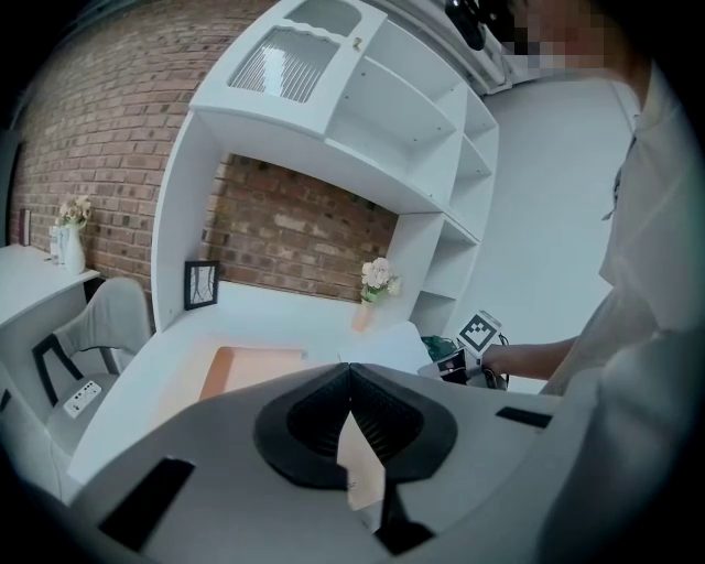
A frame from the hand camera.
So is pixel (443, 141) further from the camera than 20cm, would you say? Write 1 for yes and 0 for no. 1
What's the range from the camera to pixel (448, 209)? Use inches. 18.4
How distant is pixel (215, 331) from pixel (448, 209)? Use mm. 791
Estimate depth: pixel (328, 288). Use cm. 74.1
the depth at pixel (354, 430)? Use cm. 25.0
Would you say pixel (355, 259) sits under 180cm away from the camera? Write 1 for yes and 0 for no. 1
